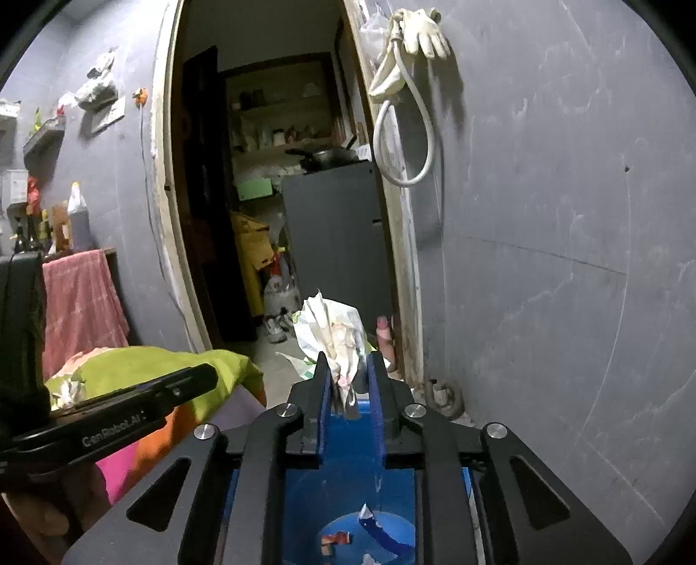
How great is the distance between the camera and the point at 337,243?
1136mm

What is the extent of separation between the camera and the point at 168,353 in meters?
0.35

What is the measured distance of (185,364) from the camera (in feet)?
0.97

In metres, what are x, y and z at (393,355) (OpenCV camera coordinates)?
(0.193, 0.269, 1.060)

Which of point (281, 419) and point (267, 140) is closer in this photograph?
point (281, 419)

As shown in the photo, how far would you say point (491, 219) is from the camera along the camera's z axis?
1.709 ft

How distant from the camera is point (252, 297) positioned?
1.67 meters

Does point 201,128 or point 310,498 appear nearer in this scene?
point 310,498

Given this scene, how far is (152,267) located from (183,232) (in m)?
0.15

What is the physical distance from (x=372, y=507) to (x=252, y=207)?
1886 millimetres

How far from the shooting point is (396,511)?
35.6 cm

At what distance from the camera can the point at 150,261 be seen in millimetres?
687

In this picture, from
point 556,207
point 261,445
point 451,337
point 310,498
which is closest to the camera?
point 261,445

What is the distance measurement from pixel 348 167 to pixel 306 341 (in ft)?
3.60

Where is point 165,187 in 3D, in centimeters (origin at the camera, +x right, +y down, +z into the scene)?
(-56.1, -32.1, 65.2)

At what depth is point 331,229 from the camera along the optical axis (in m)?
1.12

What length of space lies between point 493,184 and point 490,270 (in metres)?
0.20

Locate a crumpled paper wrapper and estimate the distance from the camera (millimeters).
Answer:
(331,330), 120 millimeters
